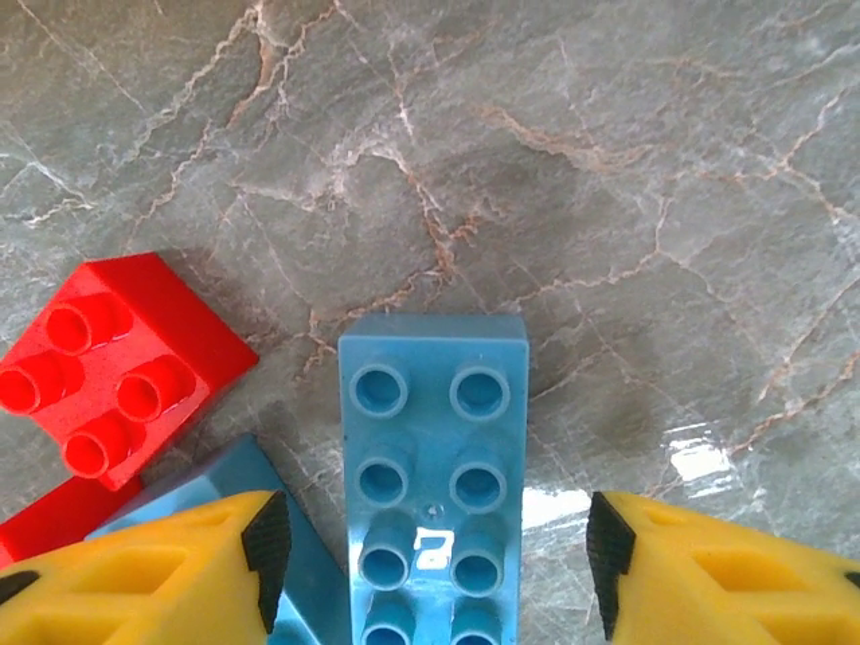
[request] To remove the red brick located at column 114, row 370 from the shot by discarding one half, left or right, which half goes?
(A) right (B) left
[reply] (B)
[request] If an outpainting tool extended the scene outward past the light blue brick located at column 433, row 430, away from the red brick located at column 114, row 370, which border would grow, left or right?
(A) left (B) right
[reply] (B)
